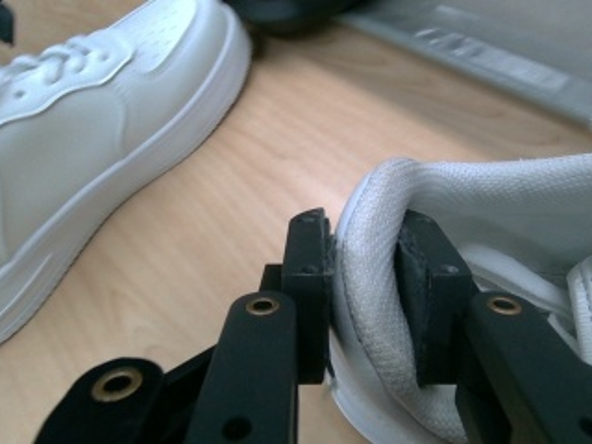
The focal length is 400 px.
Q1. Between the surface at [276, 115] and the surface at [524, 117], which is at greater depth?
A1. The surface at [276, 115]

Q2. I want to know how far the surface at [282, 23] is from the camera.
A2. Around 0.27 m

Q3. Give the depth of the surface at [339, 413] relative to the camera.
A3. Around 0.17 m

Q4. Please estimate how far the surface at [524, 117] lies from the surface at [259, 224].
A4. Around 0.16 m

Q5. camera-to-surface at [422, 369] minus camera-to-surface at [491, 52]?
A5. Around -0.16 m

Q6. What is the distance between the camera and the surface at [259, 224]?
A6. Around 0.23 m

